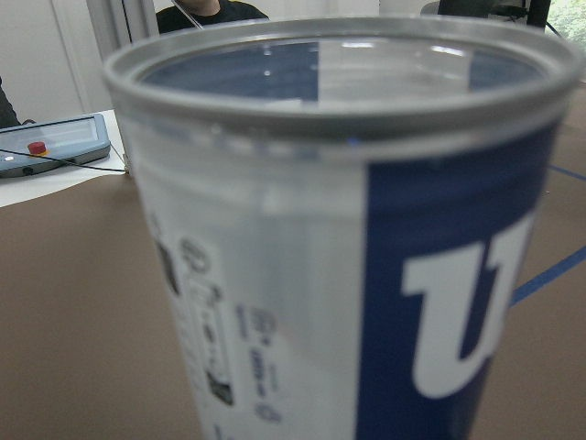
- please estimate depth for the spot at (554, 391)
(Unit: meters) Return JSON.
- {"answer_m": 0.254}
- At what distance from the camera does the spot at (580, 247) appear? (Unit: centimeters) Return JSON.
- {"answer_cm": 37.3}
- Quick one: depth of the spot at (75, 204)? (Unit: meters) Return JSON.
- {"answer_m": 0.473}
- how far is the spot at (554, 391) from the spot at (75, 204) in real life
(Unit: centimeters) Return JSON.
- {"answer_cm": 47.1}
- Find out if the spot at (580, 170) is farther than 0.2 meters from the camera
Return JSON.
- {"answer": true}
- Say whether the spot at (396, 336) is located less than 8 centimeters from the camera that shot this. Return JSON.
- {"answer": false}
